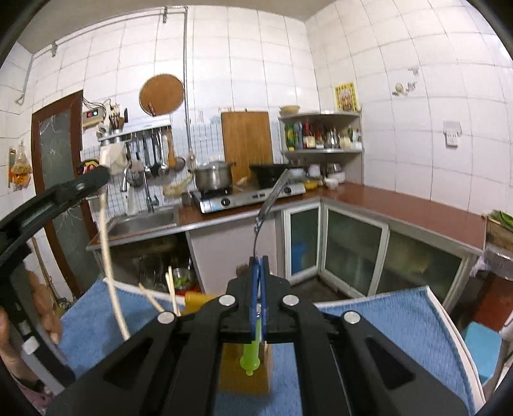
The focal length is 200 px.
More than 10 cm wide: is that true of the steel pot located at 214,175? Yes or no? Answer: Yes
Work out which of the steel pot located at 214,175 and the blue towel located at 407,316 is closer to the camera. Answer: The blue towel
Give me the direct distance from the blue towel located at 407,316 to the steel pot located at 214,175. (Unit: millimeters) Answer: 1160 mm
